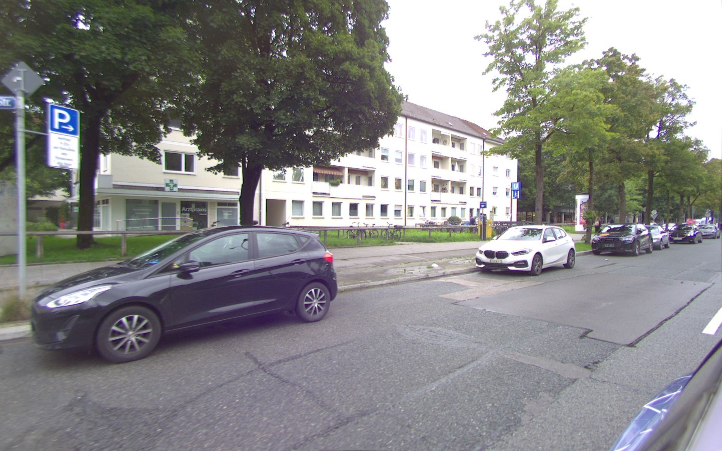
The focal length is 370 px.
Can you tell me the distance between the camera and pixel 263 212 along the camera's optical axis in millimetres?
30478

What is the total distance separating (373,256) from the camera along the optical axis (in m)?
13.7

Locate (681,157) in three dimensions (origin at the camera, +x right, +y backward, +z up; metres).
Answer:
(24.30, -27.88, 4.59)

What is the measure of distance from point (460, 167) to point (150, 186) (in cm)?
3922

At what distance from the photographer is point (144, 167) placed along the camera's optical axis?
24.7 meters

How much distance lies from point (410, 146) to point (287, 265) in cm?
3901

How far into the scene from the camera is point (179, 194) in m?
25.4

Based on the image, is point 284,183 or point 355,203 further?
point 355,203

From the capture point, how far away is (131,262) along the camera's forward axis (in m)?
5.01

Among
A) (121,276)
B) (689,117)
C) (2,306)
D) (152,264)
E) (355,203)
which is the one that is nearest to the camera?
(121,276)

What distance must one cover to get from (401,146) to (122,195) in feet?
90.2

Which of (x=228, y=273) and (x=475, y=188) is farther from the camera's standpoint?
(x=475, y=188)

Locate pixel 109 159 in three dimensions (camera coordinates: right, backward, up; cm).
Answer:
(-1551, -2350, 376)

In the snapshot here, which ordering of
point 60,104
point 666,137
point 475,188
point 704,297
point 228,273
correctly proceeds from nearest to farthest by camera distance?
point 228,273 < point 60,104 < point 704,297 < point 666,137 < point 475,188

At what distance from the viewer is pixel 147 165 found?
978 inches

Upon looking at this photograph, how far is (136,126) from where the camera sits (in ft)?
57.5

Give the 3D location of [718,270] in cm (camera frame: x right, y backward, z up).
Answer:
(1111, -1144, -146)

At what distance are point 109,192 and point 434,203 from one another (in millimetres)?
33836

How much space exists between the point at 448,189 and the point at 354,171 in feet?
51.4

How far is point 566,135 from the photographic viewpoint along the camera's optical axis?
17289 mm

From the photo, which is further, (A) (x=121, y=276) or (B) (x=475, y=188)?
(B) (x=475, y=188)

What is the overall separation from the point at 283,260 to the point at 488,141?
54203 millimetres

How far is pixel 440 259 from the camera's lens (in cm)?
1360
